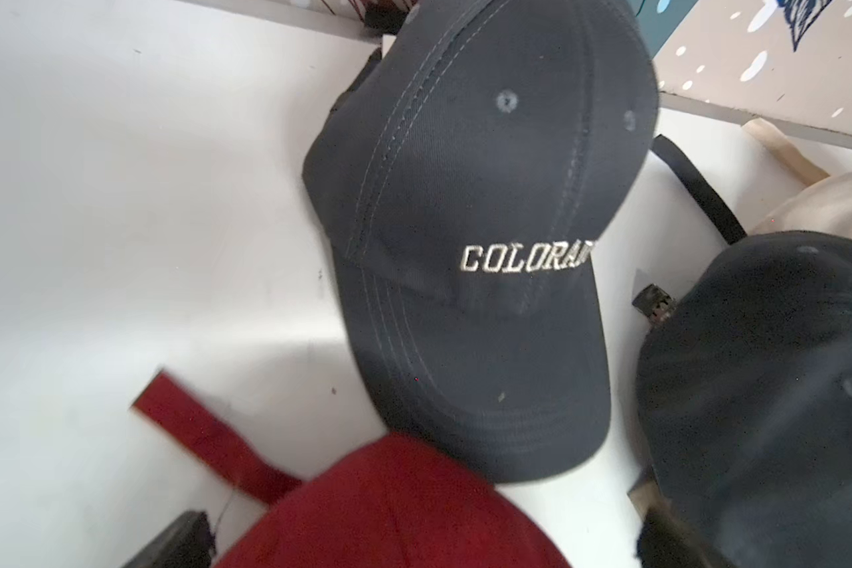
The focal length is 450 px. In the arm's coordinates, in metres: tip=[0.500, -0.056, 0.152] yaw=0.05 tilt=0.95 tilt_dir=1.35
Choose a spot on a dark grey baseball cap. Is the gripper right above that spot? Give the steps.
Dark grey baseball cap: pixel (474, 159)
Where the gripper would land: (363, 517)
Error right in the picture ≈ 0.033 m
Error up in the picture ≈ 0.118 m
Picture right, in the arm's axes = (cos(yaw), sin(yaw)) = (cos(0.05), sin(0.05)) = (0.999, 0.050)
Picture up, in the arm's axes = (-sin(yaw), cos(yaw)) = (-0.050, 0.999)
Move = error right × picture right + error up × picture up = 0.033 × (0.999, 0.050) + 0.118 × (-0.050, 0.999) = (0.027, 0.120) m
Target = tip + move = (0.500, -0.056) + (0.027, 0.120) = (0.527, 0.064) m
Length of the move = √(0.027² + 0.120²) = 0.123 m
Lined up (within 0.02 m)? 0.123 ≥ 0.02, so no
